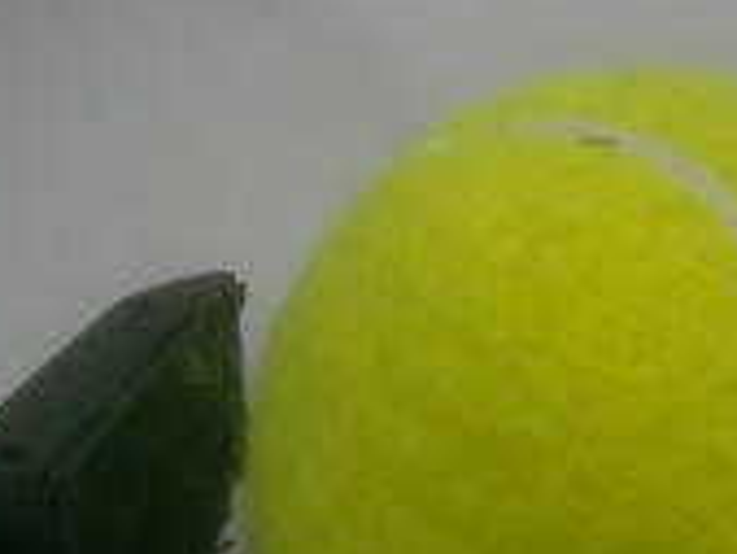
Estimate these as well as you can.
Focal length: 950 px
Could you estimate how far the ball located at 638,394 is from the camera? ~5 cm
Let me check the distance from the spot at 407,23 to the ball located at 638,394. ~13 cm
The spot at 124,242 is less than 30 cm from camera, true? yes
